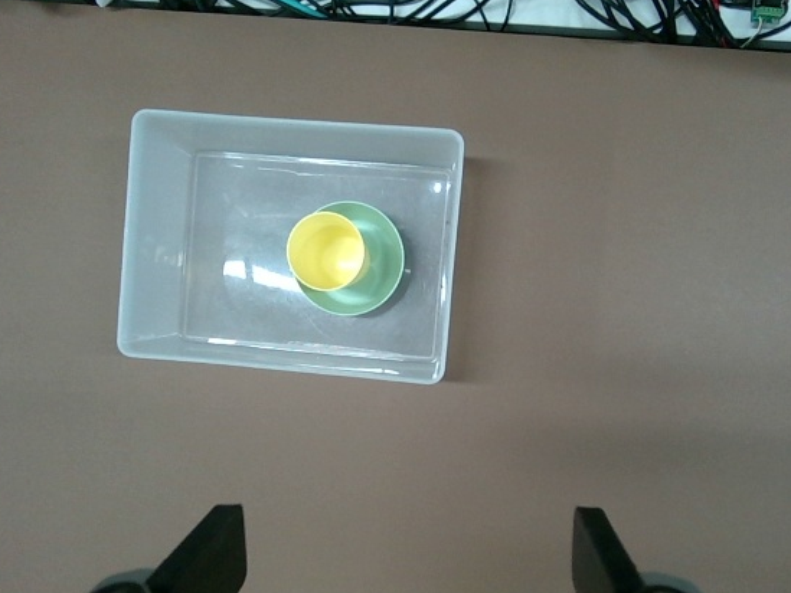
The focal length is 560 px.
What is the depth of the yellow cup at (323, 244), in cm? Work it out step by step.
Real span ≈ 7.8 cm
Edge pixels: (313, 213), (338, 288)
Span in the image = √((338 - 313)² + (288 - 213)²) = 79 px
Depth = focal length × real span / span in the image = 560 × 7.8 / 79 = 55.3 cm
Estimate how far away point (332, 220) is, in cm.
55.3
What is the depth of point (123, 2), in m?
0.632
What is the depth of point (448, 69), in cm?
62.1
